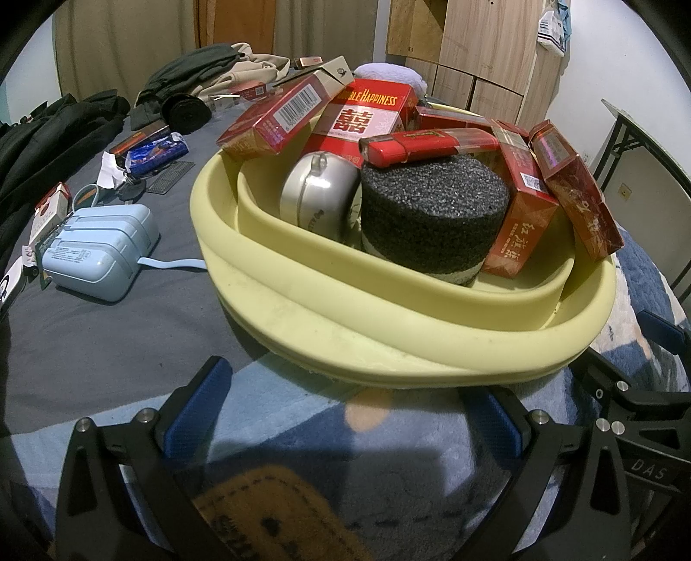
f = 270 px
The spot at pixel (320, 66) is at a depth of 12.2 centimeters.
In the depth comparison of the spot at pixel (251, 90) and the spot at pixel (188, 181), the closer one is the spot at pixel (188, 181).
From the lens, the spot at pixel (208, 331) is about 11.3 centimeters away.
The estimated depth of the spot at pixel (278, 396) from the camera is 9.5 centimeters.
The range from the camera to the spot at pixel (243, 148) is 12.8 centimeters.
